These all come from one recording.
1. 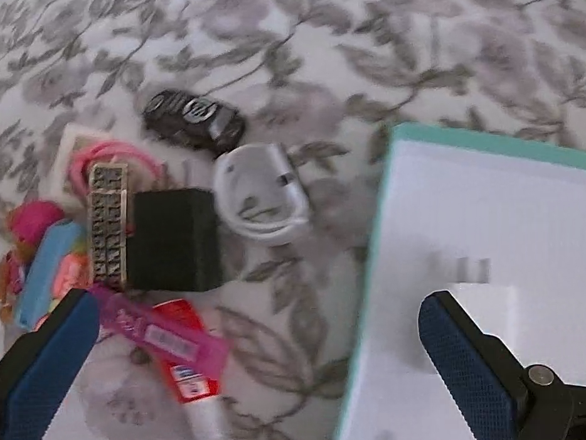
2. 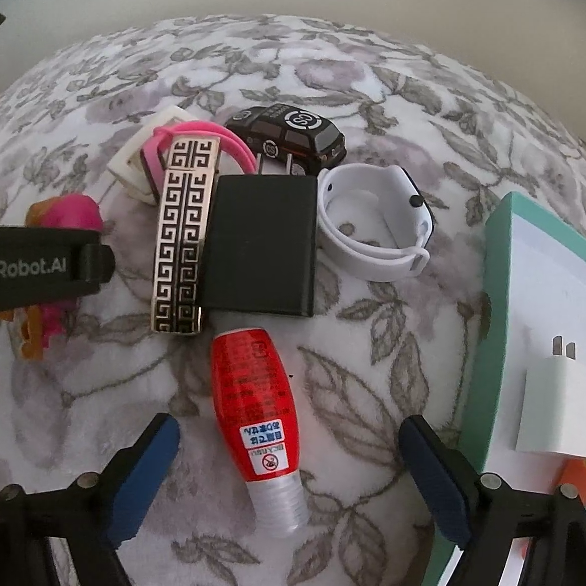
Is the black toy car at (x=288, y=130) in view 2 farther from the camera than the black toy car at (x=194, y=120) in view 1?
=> No.
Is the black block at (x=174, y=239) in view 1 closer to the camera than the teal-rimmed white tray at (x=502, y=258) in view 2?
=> No.
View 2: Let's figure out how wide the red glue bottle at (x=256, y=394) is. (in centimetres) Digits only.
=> 2.6
